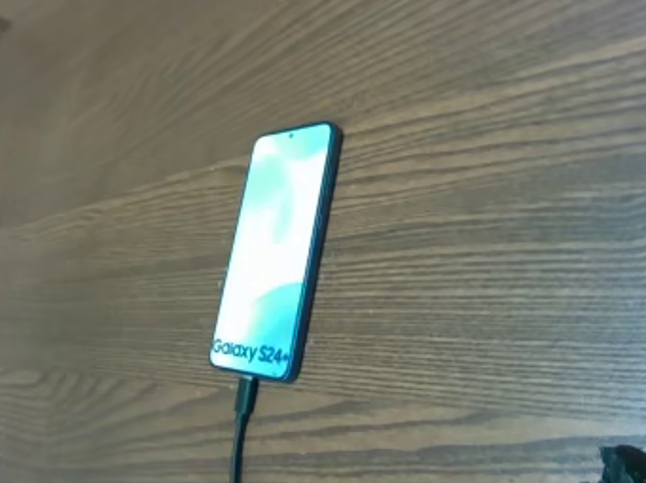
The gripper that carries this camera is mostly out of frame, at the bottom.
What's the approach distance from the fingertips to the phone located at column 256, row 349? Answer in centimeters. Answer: ~23.6 centimeters
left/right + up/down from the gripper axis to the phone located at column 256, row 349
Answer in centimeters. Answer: 2.9 centimeters left; 13.5 centimeters down
